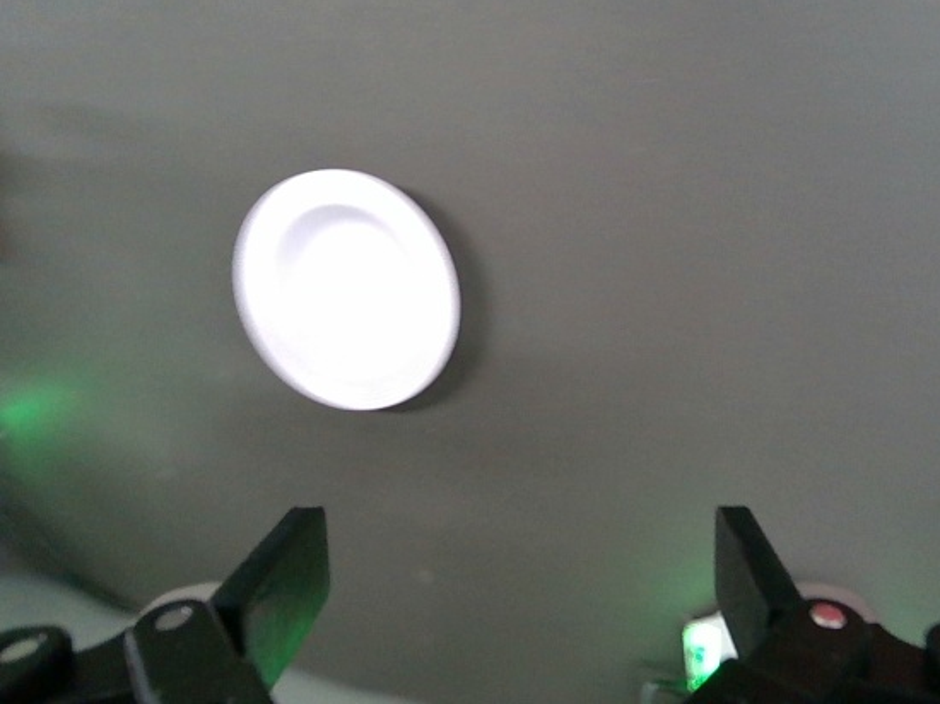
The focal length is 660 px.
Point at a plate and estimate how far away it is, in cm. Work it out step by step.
Pixel: (344, 272)
Opposite edges: (346, 171), (346, 407)
Apparent size = 407 - 171 = 236 px
Physical size ≈ 21.7 cm
Depth = focal length × physical size / apparent size = 660 × 21.7 / 236 = 60.7 cm
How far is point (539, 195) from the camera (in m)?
0.555
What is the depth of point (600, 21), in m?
0.509
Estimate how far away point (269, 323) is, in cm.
62.6
